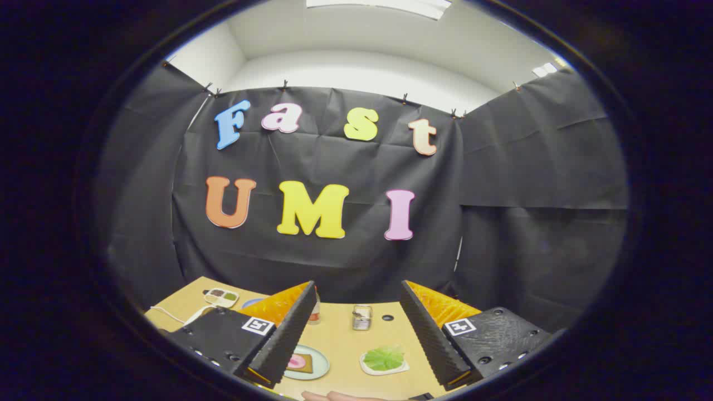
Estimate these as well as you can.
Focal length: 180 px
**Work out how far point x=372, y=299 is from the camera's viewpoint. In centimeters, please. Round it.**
92 centimeters.

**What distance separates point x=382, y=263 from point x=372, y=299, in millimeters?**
275 millimeters

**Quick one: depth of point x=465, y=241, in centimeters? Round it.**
The depth is 91 centimeters.

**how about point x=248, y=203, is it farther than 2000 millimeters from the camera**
no

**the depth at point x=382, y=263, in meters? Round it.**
It's 0.93 meters away.

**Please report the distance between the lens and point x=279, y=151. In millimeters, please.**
About 826 millimeters.

